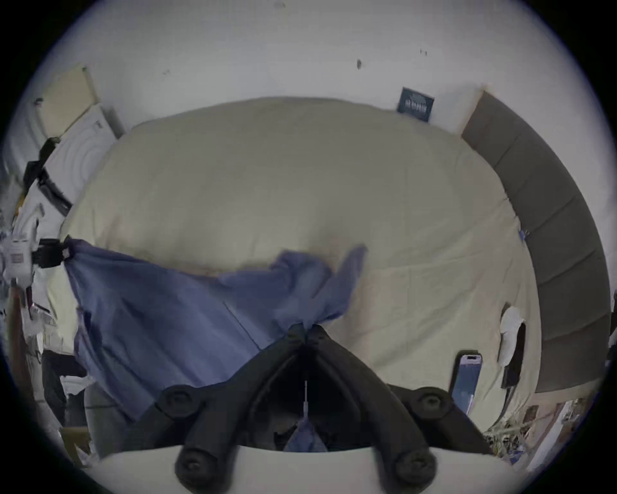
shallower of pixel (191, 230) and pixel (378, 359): Pixel (378, 359).
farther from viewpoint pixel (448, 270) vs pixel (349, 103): Pixel (349, 103).
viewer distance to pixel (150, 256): 27.3cm.
